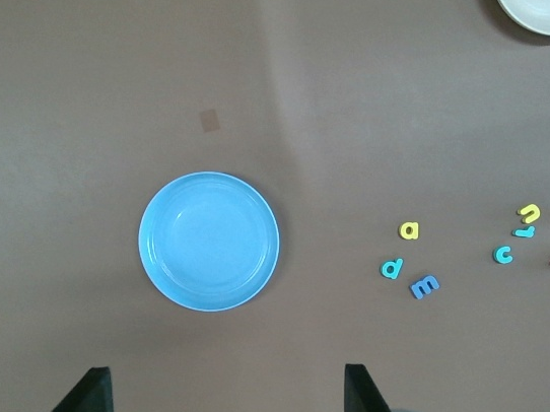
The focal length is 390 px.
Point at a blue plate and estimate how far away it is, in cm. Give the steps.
Pixel: (207, 230)
Edges: (139, 241), (278, 241)
Size in pixels = 278 − 139 = 139 px
Actual size ≈ 19.6 cm
Depth = focal length × actual size / size in pixels = 390 × 19.6 / 139 = 55.0 cm
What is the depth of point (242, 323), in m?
0.588
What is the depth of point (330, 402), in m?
0.597
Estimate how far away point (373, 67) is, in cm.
54.6
